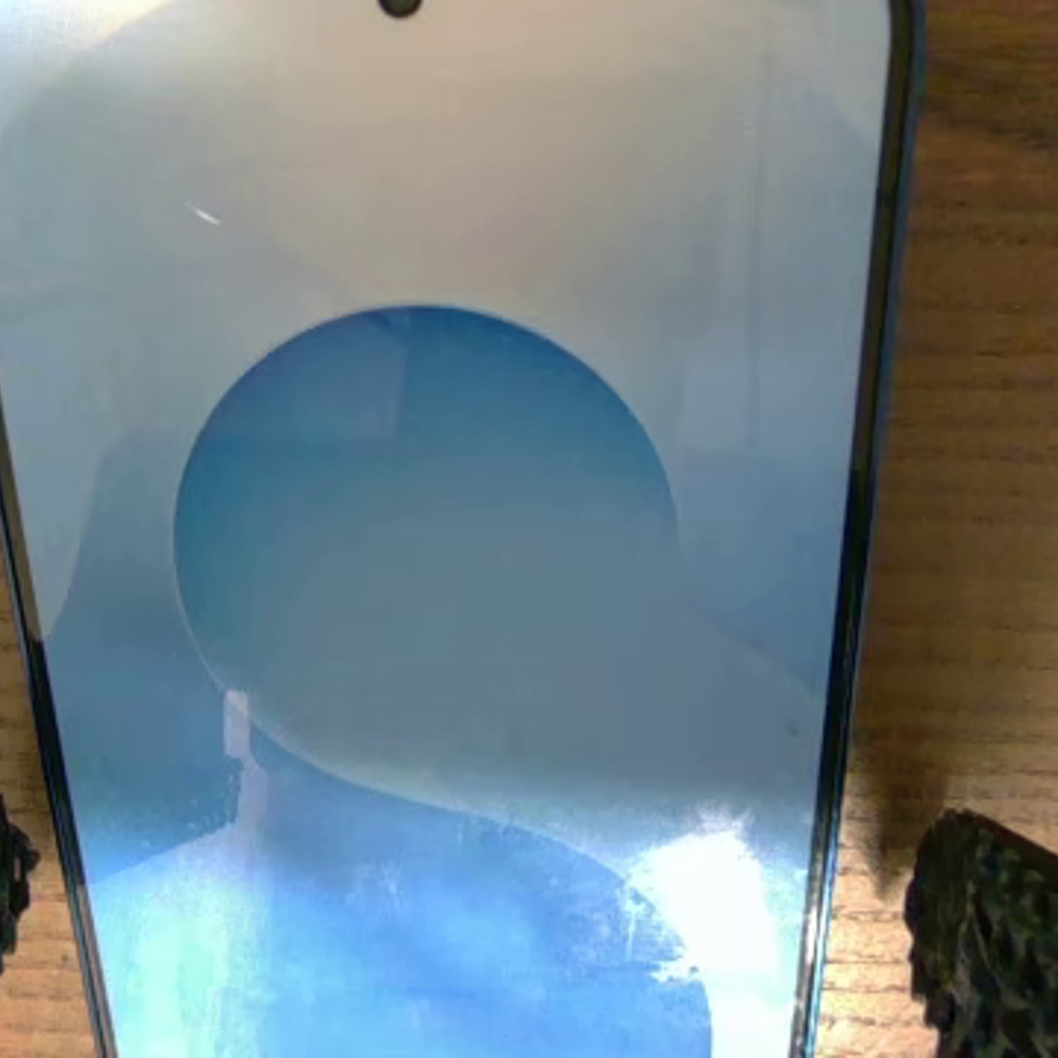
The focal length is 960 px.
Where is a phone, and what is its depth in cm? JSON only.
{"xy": [427, 265], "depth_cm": 7.8}
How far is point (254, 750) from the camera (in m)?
0.09
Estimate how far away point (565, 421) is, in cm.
8.2
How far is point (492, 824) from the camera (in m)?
0.09
